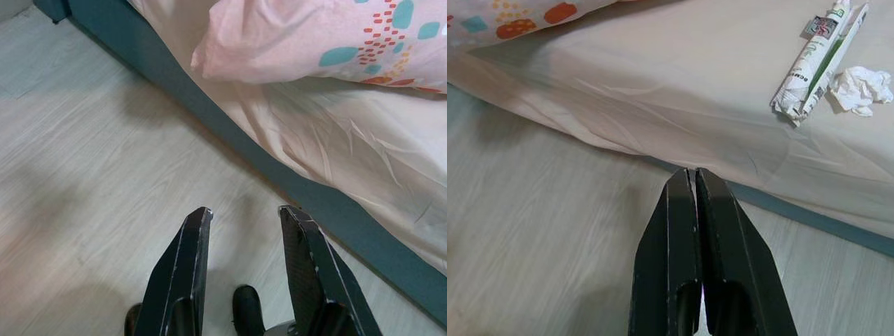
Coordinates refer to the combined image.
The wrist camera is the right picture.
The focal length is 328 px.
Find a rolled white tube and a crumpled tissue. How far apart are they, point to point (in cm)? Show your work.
Rolled white tube: pixel (819, 57), depth: about 29.7 cm
Crumpled tissue: pixel (861, 89), depth: about 28.2 cm
Gap across the image: about 4.3 cm
Depth gap = 29.7 - 28.2 = 1.5 cm
Distance = sqrt(gap across the image^2 + depth gap^2) = sqrt(4.3^2 + 1.5^2) = 4.6 cm
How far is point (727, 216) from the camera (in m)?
0.08
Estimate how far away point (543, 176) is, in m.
0.75
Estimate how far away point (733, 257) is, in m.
0.07
